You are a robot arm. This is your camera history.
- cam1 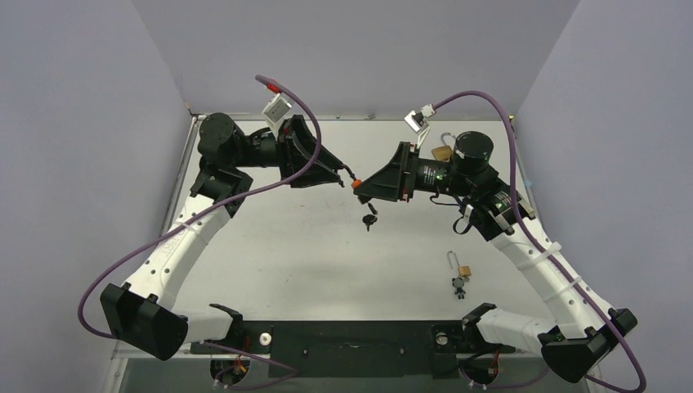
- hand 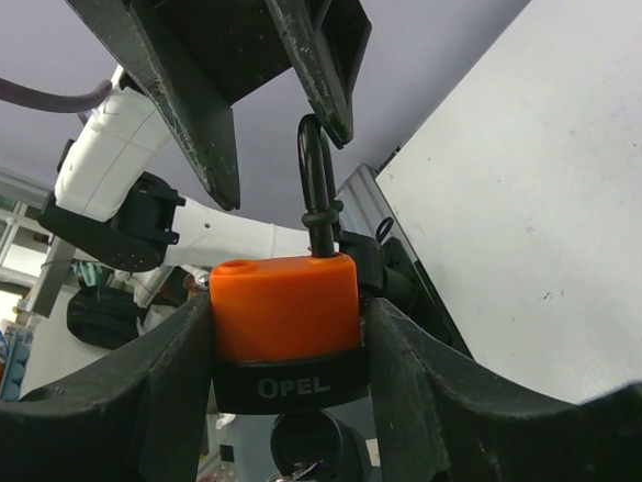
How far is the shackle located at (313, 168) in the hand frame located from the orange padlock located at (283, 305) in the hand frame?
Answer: 3.9 cm.
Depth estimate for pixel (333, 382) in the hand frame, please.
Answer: 13.1 cm.
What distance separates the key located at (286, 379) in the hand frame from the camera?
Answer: 13.0 cm.
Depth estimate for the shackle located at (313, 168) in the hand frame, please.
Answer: 13.5 cm.
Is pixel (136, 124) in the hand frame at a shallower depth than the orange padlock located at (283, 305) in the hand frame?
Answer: No.
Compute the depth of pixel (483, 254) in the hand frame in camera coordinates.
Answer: 59.5 cm.
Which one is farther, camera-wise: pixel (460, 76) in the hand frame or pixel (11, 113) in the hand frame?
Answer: Pixel (460, 76) in the hand frame.
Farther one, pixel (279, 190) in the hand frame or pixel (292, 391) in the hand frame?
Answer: Pixel (279, 190) in the hand frame.
